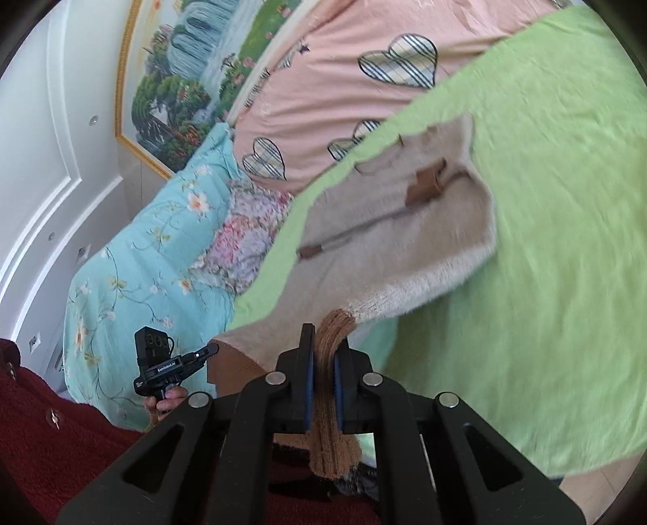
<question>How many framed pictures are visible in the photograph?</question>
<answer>One framed picture.</answer>
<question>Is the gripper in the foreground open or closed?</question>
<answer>Nearly closed, pinching knitted fabric.</answer>
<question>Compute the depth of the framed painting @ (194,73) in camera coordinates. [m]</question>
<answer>Roughly 0.806 meters</answer>
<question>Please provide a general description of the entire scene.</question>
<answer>A black gripper holds the brown ribbed edge of a beige and brown knitted garment that is spread over light green fabric. Pink fabric with heart patterns and light blue floral fabric lie beyond it, near a framed landscape picture and a white panelled surface. At the lower left, a person in dark red clothing holds a black device.</answer>
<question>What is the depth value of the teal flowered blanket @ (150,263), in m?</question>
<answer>Roughly 0.662 meters</answer>
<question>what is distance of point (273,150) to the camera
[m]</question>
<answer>Roughly 0.794 meters</answer>
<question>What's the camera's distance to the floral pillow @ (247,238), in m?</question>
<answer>Roughly 0.871 meters</answer>
